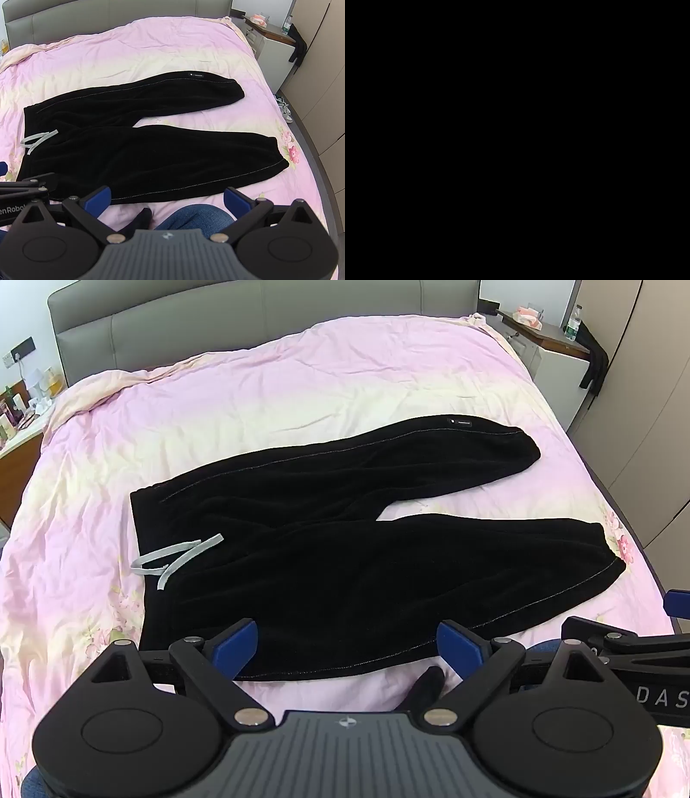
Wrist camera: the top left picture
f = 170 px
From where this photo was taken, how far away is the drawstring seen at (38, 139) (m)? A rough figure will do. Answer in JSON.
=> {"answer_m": 0.47}
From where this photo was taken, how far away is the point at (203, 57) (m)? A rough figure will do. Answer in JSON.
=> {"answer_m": 0.79}
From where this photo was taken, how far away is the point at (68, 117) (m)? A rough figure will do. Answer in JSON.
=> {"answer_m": 0.53}
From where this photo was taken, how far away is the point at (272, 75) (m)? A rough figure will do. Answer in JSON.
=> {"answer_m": 1.51}
